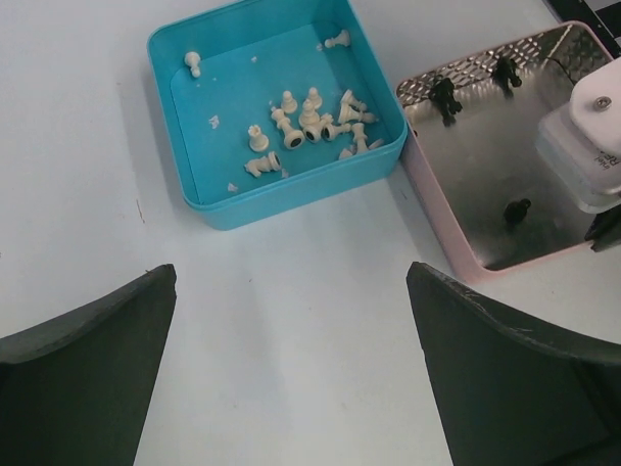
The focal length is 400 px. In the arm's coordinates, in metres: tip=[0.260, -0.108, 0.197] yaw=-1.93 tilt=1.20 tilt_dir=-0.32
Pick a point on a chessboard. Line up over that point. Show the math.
Chessboard: at (587, 0)
Going straight down, the gripper lands at: (318, 316)
Gap right in the image ≈ 0.256 m
Gap up in the image ≈ 0.281 m
Image right, in the arm's axes = (cos(yaw), sin(yaw)) = (cos(-1.93), sin(-1.93)) = (-0.352, -0.936)
Image up, in the arm's axes = (-sin(yaw), cos(yaw)) = (0.936, -0.352)
Move = gap right × image right + gap up × image up = 0.256 × (-0.352, -0.936) + 0.281 × (0.936, -0.352) = (0.173, -0.339) m
New position = tip + move = (0.260, -0.108) + (0.173, -0.339) = (0.433, -0.447) m
Distance to move = √(0.173² + (-0.339)²) = 0.381 m
Lined up to begin with (within 0.02 m)? 0.381 ≥ 0.02, so no
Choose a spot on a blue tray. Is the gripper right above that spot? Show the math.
Blue tray: at (256, 44)
Going straight down, the gripper lands at: (318, 316)
Gap right in the image ≈ -0.058 m
Gap up in the image ≈ 0.270 m
Image right, in the arm's axes = (cos(yaw), sin(yaw)) = (cos(-1.93), sin(-1.93)) = (-0.352, -0.936)
Image up, in the arm's axes = (-sin(yaw), cos(yaw)) = (0.936, -0.352)
Move = gap right × image right + gap up × image up = -0.058 × (-0.352, -0.936) + 0.270 × (0.936, -0.352) = (0.273, -0.041) m
New position = tip + move = (0.260, -0.108) + (0.273, -0.041) = (0.533, -0.149) m
Distance to move = √(0.273² + (-0.041)²) = 0.276 m
Lined up (within 0.02 m)? 0.276 ≥ 0.02, so no
